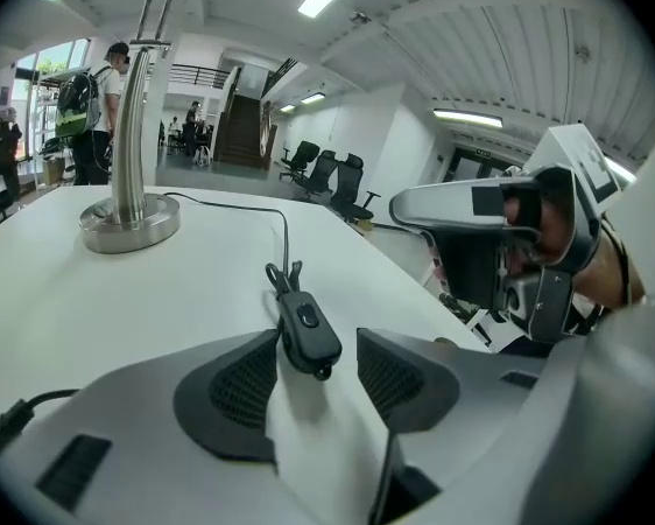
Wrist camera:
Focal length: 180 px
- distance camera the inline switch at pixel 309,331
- around 11 centimetres
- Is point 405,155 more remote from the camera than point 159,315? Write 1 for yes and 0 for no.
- 1
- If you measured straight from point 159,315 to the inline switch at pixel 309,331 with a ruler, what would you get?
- around 13 centimetres
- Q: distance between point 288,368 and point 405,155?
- around 383 centimetres
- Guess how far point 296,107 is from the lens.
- around 435 centimetres
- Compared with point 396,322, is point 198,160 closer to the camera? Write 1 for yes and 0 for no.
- 0
